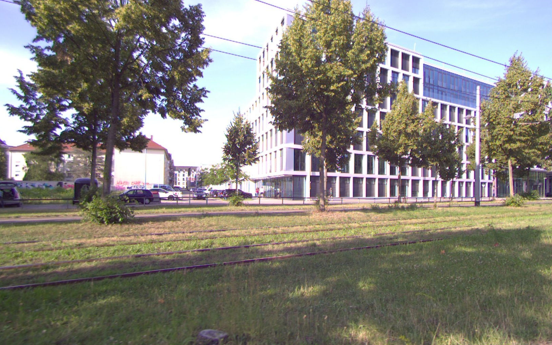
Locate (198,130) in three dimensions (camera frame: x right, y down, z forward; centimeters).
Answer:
(-313, -163, 1353)

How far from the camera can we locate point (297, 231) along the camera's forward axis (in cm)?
1040

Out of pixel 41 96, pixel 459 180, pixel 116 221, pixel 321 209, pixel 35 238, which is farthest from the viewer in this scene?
pixel 459 180

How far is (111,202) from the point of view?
38.4ft

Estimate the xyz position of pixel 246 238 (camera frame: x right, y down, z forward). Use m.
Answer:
(-0.76, 1.64, 8.58)

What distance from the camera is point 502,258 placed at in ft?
20.1

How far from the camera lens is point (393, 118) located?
35.2m

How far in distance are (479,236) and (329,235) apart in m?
4.07

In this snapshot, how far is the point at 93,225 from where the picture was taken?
1086 centimetres

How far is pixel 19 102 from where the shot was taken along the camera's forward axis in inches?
771

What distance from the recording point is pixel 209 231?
10.1 meters

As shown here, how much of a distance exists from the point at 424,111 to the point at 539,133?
984cm

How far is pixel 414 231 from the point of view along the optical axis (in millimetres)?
10565

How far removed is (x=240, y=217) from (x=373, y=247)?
7.38 meters

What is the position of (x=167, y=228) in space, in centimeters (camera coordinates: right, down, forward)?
(-349, 173, 1069)

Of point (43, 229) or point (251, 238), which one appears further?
point (43, 229)

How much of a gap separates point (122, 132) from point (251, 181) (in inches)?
1757

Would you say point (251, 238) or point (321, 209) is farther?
point (321, 209)

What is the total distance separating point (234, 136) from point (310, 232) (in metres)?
17.0

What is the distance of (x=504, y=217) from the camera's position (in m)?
15.4

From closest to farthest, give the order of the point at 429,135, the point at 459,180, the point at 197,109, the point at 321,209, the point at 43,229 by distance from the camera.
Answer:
the point at 43,229 < the point at 197,109 < the point at 321,209 < the point at 429,135 < the point at 459,180

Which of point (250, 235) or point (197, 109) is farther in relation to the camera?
point (197, 109)

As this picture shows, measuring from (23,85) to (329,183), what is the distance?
3701 centimetres
